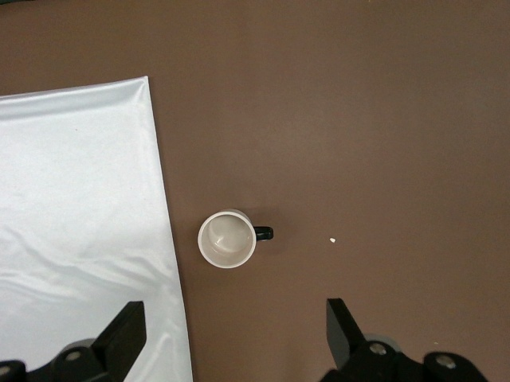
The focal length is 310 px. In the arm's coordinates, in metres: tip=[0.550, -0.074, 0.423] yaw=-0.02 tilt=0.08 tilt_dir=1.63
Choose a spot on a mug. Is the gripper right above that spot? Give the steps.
Mug: at (229, 238)
Where the gripper would land: (250, 217)
Offset right in the picture ≈ -0.041 m
Offset up in the picture ≈ -0.044 m
Picture right, in the arm's axes = (cos(yaw), sin(yaw)) = (cos(-0.02), sin(-0.02)) = (1.000, -0.020)
Picture up, in the arm's axes = (-sin(yaw), cos(yaw)) = (0.020, 1.000)
Move = offset right × picture right + offset up × picture up = -0.041 × (1.000, -0.020) + (-0.044) × (0.020, 1.000) = (-0.042, -0.043) m
Goal = tip + move = (0.550, -0.074) + (-0.042, -0.043) = (0.508, -0.117) m
Length of the move = √((-0.042)² + (-0.043)²) = 0.060 m
Lined up (within 0.02 m)? 0.060 ≥ 0.02, so no
